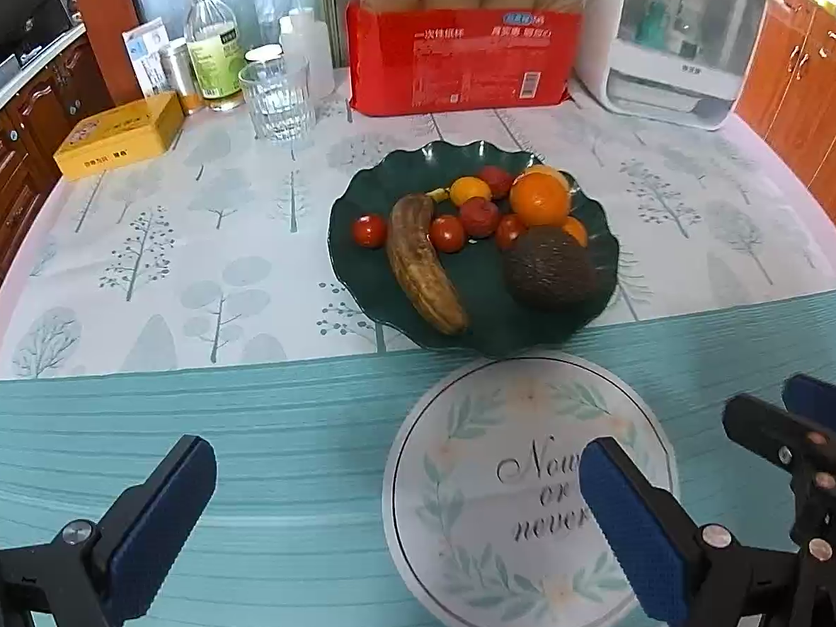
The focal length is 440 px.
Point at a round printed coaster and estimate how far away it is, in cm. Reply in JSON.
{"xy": [507, 517], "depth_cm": 24.3}
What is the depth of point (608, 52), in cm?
43.0
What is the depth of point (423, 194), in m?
0.369
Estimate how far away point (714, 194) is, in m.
0.410
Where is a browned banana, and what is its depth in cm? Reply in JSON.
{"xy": [419, 262], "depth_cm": 30.9}
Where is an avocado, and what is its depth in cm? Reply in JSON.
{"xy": [550, 267], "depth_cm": 28.2}
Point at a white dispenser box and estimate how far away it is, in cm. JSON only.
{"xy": [665, 36], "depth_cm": 40.0}
